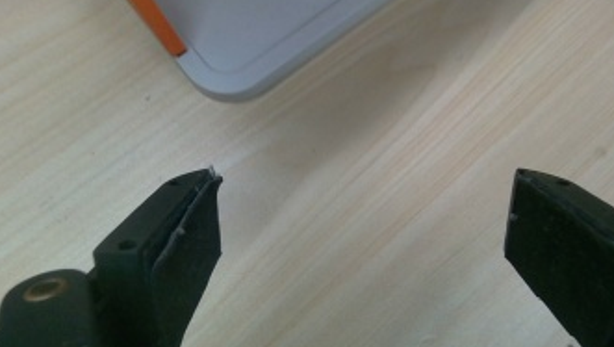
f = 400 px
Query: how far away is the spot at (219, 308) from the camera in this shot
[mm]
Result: 174 millimetres
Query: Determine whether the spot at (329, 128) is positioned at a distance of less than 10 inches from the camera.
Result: yes
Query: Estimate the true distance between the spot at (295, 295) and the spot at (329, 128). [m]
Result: 0.077 metres
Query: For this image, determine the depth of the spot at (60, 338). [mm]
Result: 56 millimetres
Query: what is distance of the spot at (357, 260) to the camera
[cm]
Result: 17.9 centimetres
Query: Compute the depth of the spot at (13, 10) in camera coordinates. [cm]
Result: 18.9 centimetres
